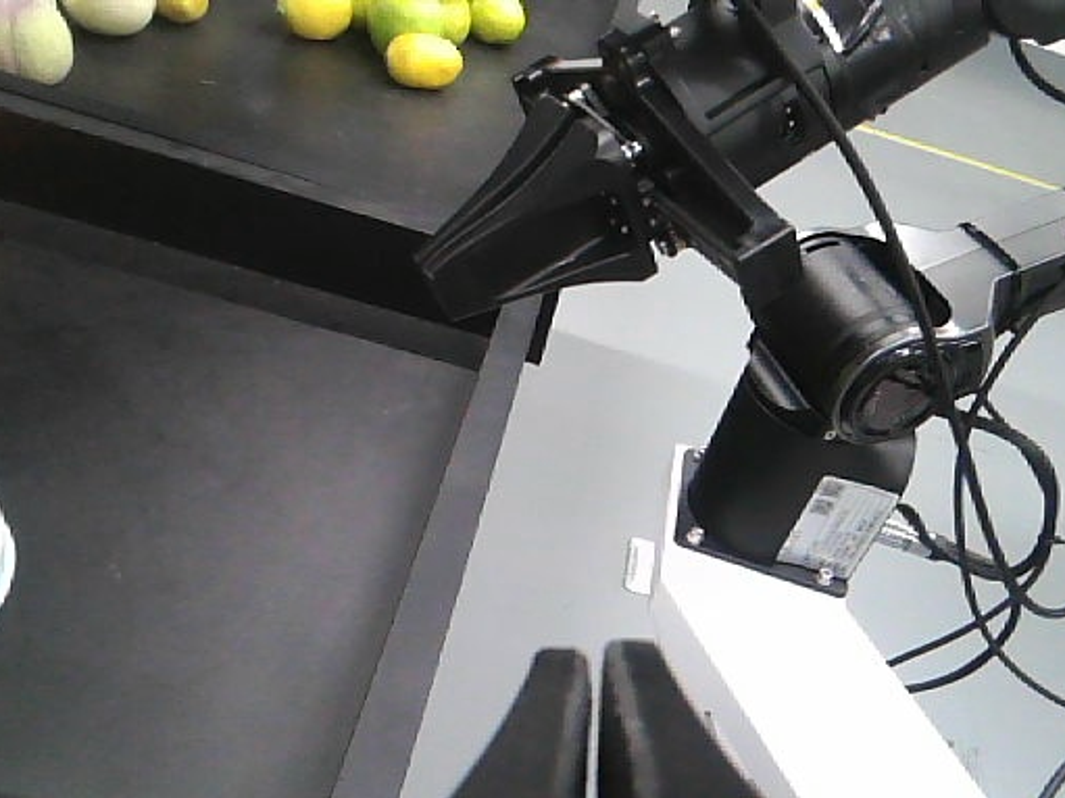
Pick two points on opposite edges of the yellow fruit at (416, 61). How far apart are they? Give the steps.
Physical span ≈ 7.6 cm
Opposite edges: (386, 61), (461, 61)
Span in pixels = 461 − 386 = 75 px
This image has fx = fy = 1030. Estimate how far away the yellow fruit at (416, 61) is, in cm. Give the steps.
Depth = focal length × physical span / span in pixels = 1030 × 7.6 / 75 = 104.4 cm
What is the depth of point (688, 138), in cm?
32.9
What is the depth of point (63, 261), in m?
0.708
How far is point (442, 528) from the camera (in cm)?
50.2
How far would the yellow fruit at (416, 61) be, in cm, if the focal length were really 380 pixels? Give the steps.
Depth = focal length × physical span / span in pixels = 380 × 7.6 / 75 = 38.5 cm
